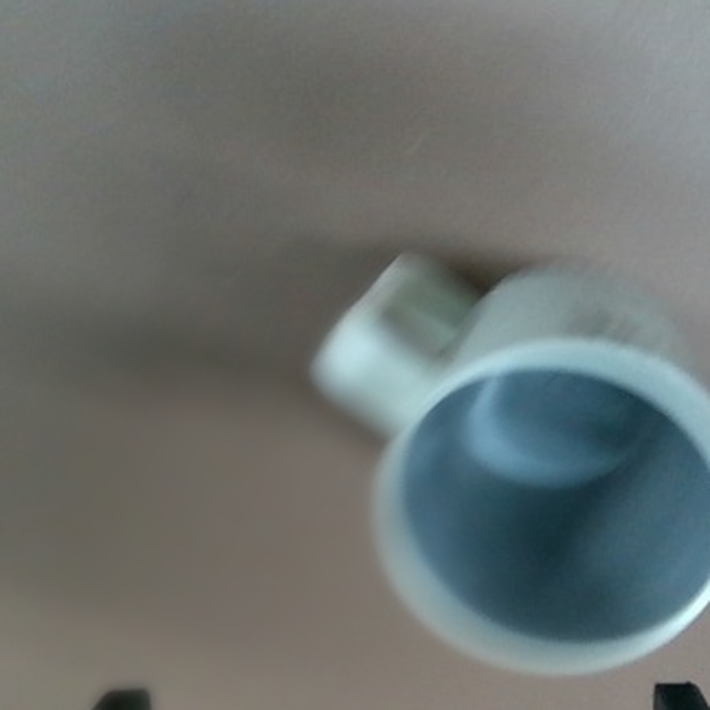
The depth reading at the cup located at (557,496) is 27.5 centimetres.
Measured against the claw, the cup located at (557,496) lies right.
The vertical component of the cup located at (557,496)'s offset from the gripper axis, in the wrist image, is 1.2 centimetres up.
